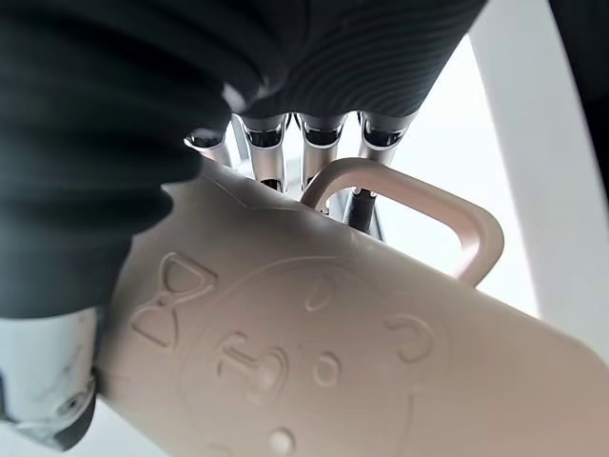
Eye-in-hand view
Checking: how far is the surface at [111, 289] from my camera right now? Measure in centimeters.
About 7 centimeters
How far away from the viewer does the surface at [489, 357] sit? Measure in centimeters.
About 8 centimeters
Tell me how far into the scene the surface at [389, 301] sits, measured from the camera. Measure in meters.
About 0.08 meters
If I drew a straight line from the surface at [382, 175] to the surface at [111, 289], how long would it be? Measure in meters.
About 0.09 meters
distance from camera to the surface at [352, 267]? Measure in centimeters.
About 9 centimeters
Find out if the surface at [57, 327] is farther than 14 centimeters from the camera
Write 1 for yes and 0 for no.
0
